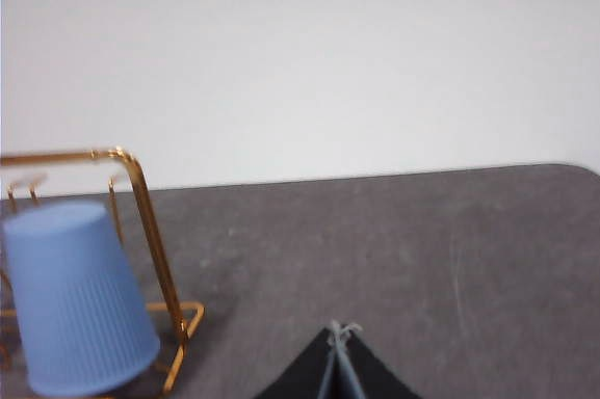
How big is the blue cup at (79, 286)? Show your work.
True size ≈ 12.3 cm
Endpoints: (64, 201), (99, 392)
Size in pixels = √((99 - 64)² + (392 - 201)²) = 194 px
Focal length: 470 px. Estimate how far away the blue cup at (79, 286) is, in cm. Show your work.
Depth = focal length × true size / size in pixels = 470 × 12.3 / 194 = 29.8 cm
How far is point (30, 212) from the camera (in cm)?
29.0
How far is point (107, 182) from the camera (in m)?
0.761
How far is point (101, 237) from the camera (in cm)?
28.8
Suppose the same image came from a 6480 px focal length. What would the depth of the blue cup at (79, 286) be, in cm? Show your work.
Depth = focal length × true size / size in pixels = 6480 × 12.3 / 194 = 410.8 cm
